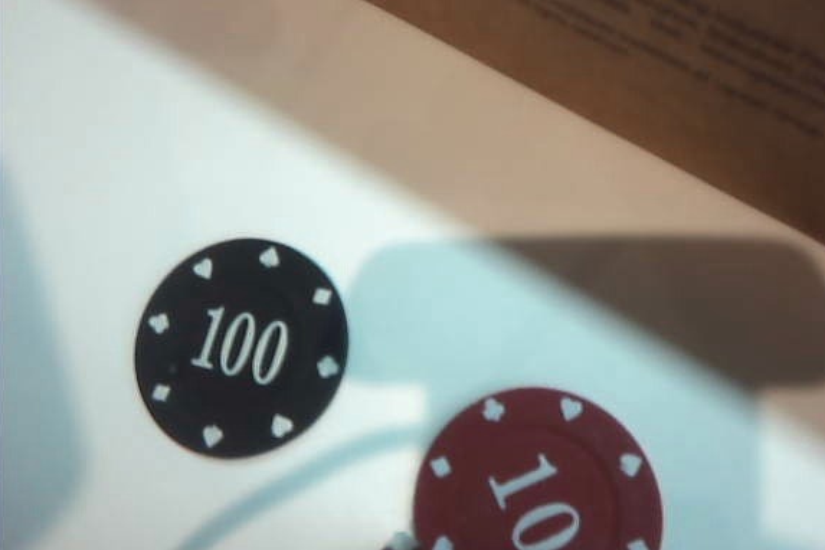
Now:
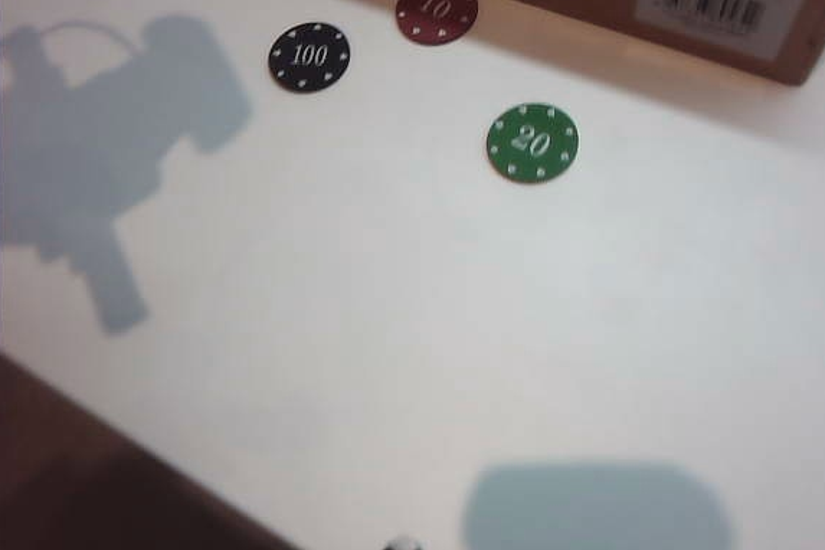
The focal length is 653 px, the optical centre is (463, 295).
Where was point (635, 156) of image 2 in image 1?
out of view
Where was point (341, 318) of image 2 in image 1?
out of view
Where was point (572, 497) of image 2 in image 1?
out of view
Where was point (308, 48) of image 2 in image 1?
[228, 328]
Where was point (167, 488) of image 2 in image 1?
out of view
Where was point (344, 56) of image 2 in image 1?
[321, 374]
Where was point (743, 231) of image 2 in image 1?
out of view
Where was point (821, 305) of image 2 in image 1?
out of view
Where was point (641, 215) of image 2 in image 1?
out of view
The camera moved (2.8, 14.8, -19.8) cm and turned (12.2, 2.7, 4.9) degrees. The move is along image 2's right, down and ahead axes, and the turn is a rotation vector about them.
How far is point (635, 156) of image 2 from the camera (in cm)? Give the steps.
In image 1: out of view, so can't triangulate
Estimated depth ~ 26.8 cm
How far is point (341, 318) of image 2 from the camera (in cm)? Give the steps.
In image 1: out of view, so can't triangulate
Estimated depth ~ 25.9 cm
